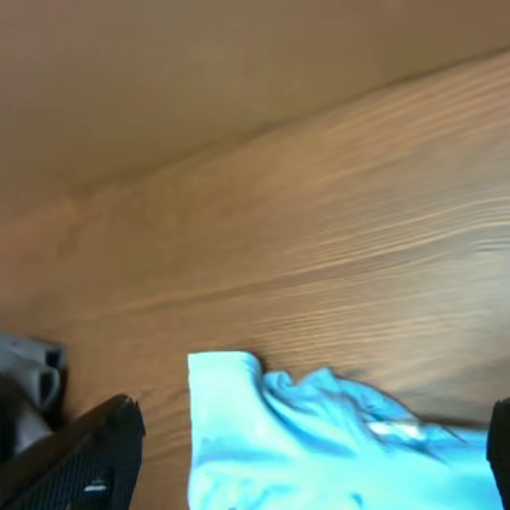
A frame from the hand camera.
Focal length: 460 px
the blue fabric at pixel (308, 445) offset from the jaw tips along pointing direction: 21.0 centimeters.
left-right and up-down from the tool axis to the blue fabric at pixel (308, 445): 0.7 centimeters left, 23.4 centimeters down.
